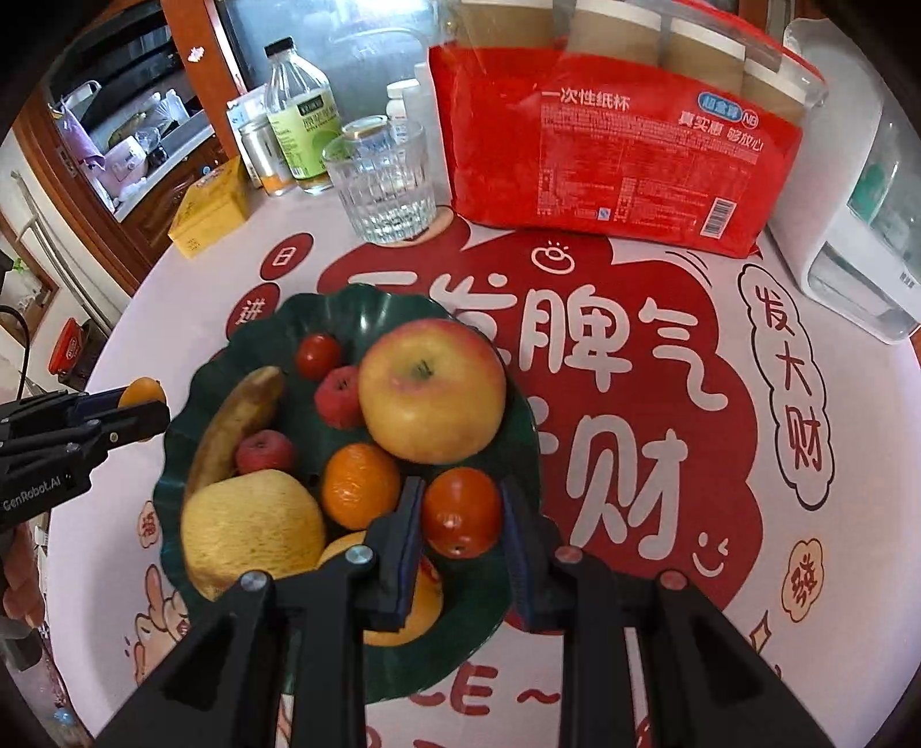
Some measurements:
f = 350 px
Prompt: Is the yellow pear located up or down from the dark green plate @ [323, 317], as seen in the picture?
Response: down

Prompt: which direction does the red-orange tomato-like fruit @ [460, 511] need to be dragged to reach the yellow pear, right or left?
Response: left

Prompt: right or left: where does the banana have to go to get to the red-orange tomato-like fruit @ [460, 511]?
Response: right

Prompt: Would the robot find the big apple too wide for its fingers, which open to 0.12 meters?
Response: no

